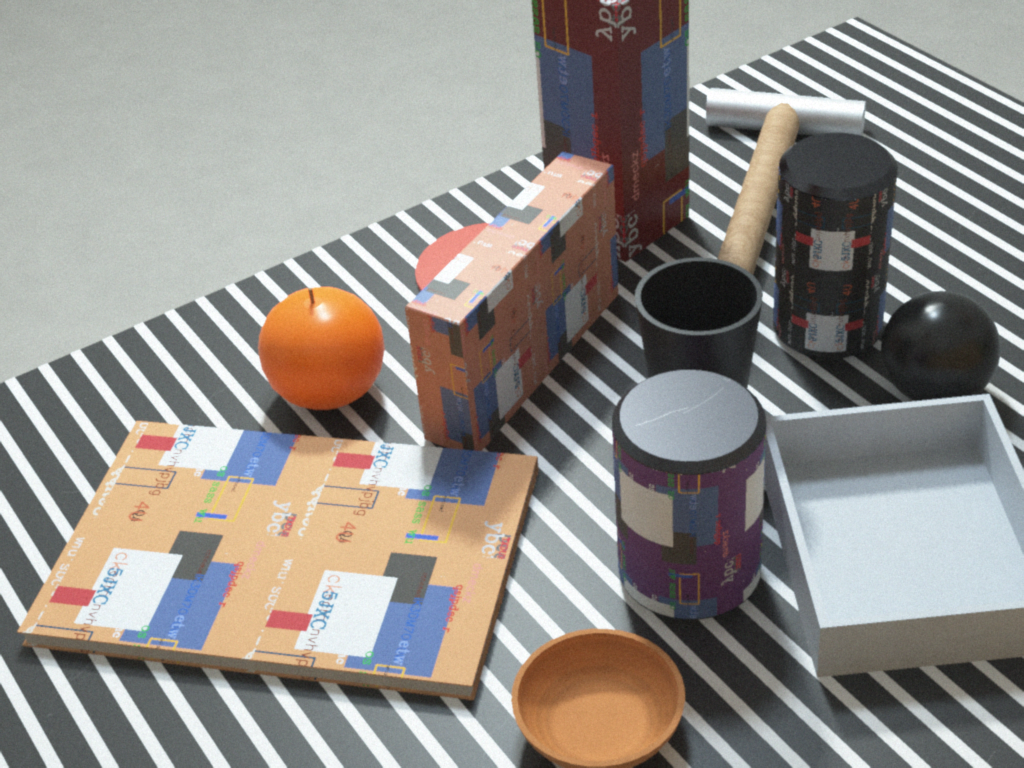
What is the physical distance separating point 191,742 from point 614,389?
0.327m

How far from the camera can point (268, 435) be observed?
93.9 cm

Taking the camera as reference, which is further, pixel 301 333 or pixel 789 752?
pixel 301 333

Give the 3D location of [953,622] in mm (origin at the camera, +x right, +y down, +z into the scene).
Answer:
(210, 113, 770)

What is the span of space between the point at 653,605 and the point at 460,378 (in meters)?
0.167

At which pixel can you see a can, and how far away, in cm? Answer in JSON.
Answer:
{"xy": [833, 244], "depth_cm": 91.1}

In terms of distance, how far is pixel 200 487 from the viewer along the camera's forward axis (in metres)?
0.909

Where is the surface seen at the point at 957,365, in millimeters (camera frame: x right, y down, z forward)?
(244, -10, 888)

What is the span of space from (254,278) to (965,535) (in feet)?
1.610

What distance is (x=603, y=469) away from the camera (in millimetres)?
913

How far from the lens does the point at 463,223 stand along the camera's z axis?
3.634 feet

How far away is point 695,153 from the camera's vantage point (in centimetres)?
115.3

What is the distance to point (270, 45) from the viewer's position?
3035 mm

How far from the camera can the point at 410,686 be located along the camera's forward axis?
0.801 metres

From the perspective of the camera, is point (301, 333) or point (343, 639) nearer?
point (343, 639)

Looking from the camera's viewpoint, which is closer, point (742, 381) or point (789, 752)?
point (789, 752)

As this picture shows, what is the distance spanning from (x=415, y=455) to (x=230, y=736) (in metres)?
0.200

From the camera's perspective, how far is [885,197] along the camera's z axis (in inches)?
35.49
